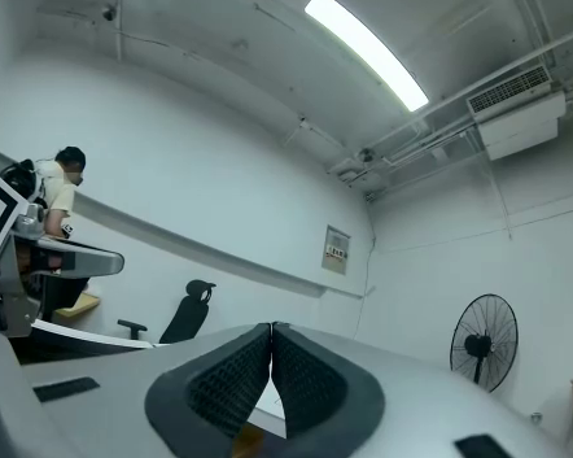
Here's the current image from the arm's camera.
Guess how far the point at 267,279 is from the lens. (Unit: meters) Number only.
2.02

I'm trying to figure out how much farther back the point at 337,178 is than the point at 271,135. Any idea? (Unit: meters) Number only.
0.48

Which is the far one, the point at 405,196 or the point at 399,305?
point at 405,196

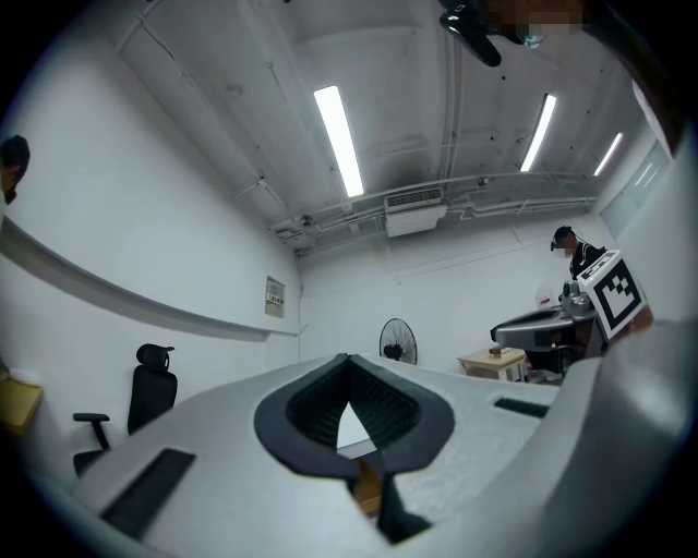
Guess how far the point at 325,308 is from the lens. (Unit: meters) Number only.
2.76

I'm trying to figure out how much farther back the point at 262,239 is than the point at 316,155. Any idea? (Unit: meters) Number only.
0.43

Which is the far one, the point at 212,274 or the point at 388,165?
point at 388,165

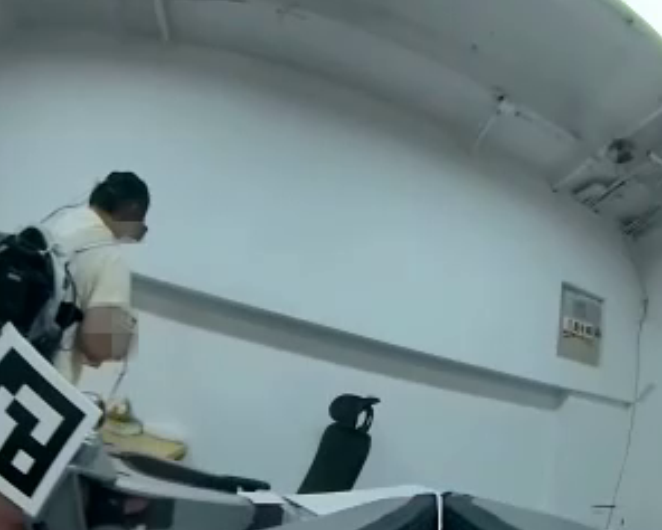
Guess how far the point at 571,408 is from the lens. (Unit: meters) Number only.
1.72

Which is the far one, the point at 528,437 or the point at 278,88?
point at 278,88

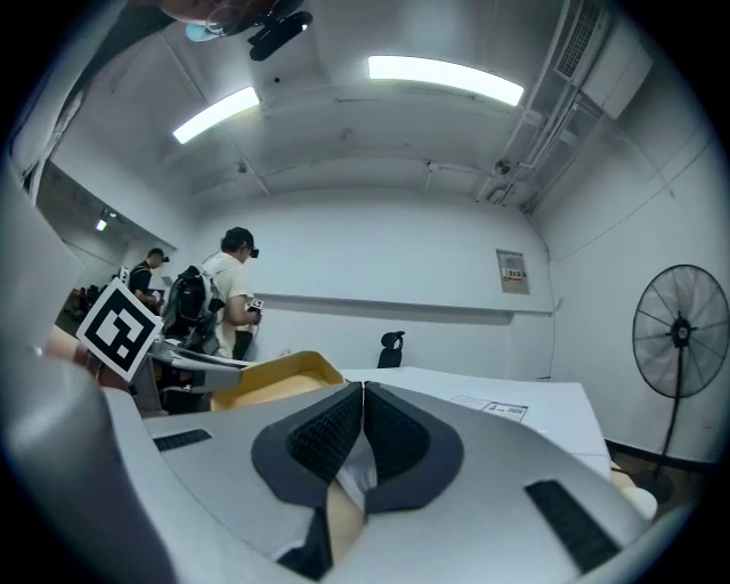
Guess how far the point at 400,269 is from the lens. (Unit: meters) Number only.
1.80

Which is the far one, the point at 470,288 or the point at 382,213?
point at 382,213

